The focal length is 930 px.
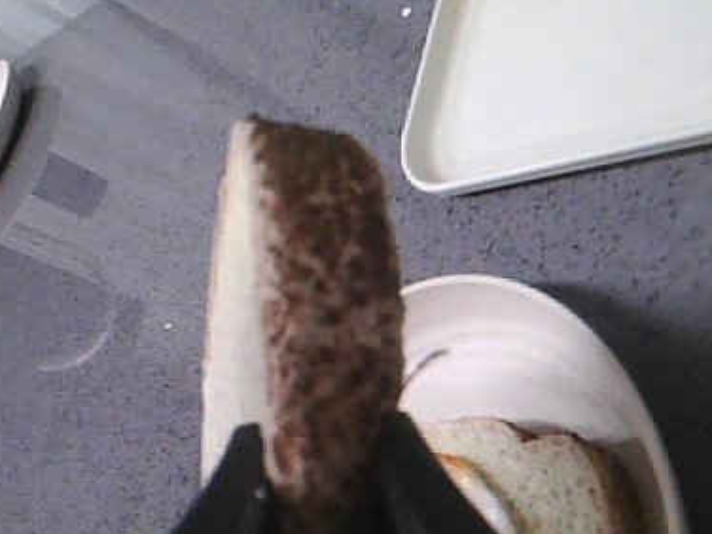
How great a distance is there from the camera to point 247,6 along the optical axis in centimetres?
59.7

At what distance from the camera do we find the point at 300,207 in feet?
0.34

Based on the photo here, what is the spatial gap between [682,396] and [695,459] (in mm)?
18

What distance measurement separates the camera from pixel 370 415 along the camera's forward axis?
0.320 ft

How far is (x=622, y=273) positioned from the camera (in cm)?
28.4

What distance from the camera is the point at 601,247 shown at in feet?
0.97

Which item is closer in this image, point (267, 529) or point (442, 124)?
point (267, 529)

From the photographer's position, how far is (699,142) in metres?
0.28

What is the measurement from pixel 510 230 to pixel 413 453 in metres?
0.23

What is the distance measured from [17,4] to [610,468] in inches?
37.50

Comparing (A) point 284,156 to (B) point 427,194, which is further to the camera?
(B) point 427,194

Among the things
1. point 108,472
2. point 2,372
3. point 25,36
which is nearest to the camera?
point 108,472

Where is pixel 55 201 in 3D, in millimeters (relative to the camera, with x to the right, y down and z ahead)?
(-241, -52, 737)

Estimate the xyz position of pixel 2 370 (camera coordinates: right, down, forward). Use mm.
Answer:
(-255, 75, 669)

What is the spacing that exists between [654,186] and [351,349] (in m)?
0.21

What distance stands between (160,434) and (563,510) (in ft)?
0.84

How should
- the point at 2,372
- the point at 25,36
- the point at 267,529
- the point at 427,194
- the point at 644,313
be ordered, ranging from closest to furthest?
the point at 267,529 < the point at 644,313 < the point at 427,194 < the point at 2,372 < the point at 25,36

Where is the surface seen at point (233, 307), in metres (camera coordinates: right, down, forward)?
(-0.016, 0.005, 0.119)

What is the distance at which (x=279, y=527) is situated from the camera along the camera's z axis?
3.70 inches

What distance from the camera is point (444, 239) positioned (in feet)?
1.15

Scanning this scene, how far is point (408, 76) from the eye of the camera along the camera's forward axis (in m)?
0.42

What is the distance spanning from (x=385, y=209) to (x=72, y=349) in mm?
511

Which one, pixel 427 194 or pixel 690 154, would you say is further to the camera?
pixel 427 194
